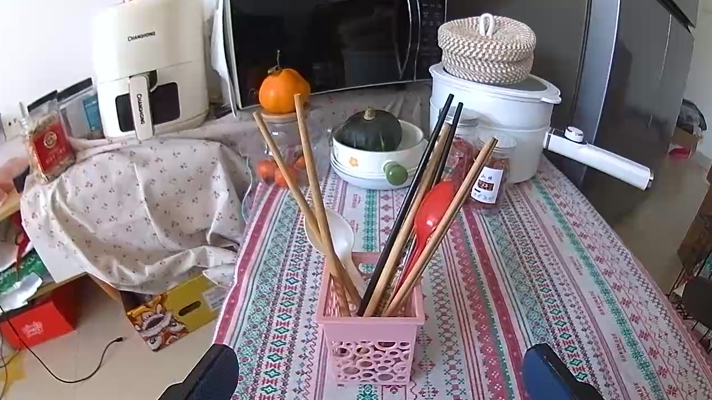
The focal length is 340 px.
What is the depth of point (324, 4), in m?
0.496
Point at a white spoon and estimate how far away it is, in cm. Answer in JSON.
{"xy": [341, 234], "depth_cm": 27.2}
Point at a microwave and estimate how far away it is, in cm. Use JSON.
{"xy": [347, 26], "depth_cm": 54.6}
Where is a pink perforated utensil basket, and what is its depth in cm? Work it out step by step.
Position in the image: (372, 349)
Opposite edges: (317, 320), (417, 340)
Apparent span = sqrt((417 - 317)**2 + (340 - 320)**2) = 102 px
Physical span ~ 7.5 cm
Distance = focal length * physical span / apparent span = 340 * 7.5 / 102 = 25.0 cm
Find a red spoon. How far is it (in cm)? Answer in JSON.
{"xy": [440, 196], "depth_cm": 24.5}
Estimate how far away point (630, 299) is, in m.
0.369
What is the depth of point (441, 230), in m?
0.236
